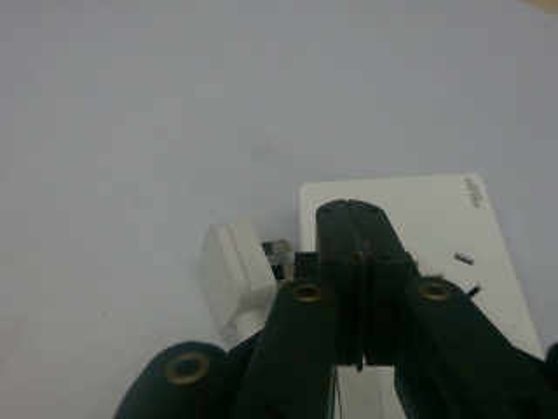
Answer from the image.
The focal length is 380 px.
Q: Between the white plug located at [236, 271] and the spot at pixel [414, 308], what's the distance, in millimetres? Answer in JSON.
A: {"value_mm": 82}
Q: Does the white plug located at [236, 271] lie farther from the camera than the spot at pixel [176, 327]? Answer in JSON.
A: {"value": false}
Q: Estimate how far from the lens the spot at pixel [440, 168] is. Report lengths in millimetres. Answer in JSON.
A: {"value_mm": 196}
